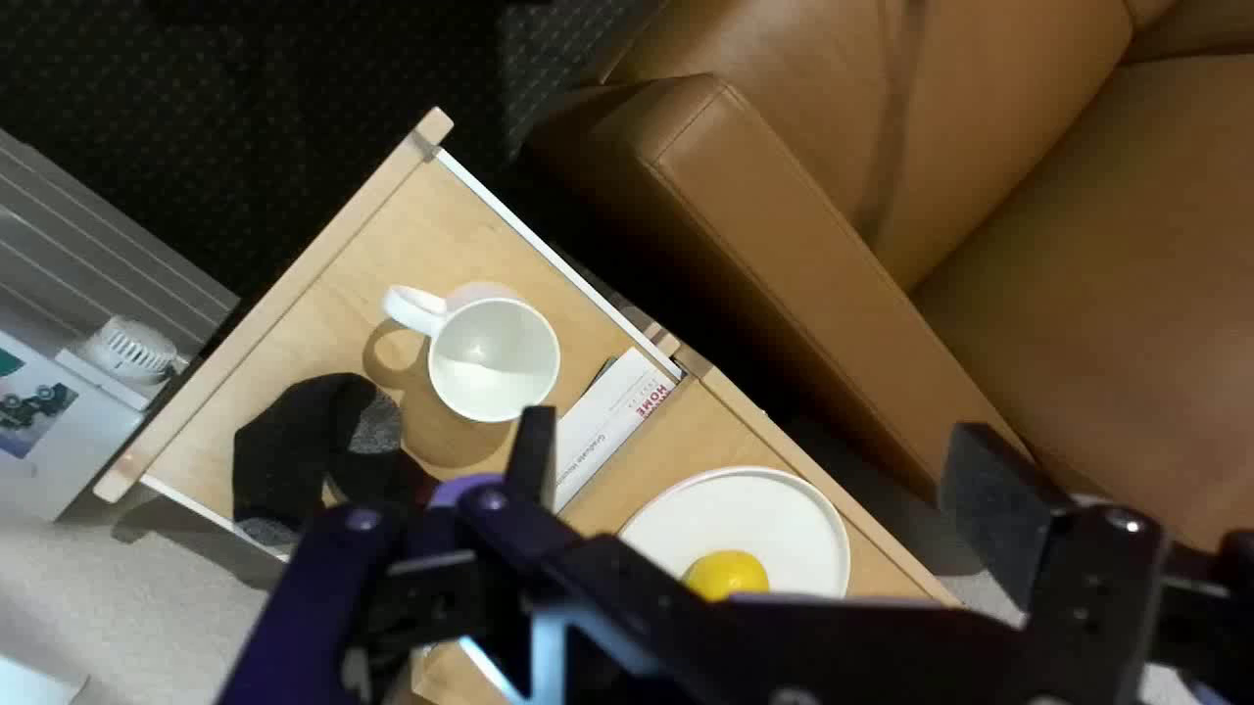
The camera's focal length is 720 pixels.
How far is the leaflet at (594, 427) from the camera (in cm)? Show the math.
Physical size: about 5.5 cm
Opposite edges: (572, 407), (617, 449)
Apparent size = sqrt((617 - 572)^2 + (449 - 407)^2) = 62 px
Distance = focal length * physical size / apparent size = 720 * 5.5 / 62 = 63.9 cm
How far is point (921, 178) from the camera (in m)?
0.924
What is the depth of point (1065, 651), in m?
0.078
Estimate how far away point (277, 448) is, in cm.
54.5
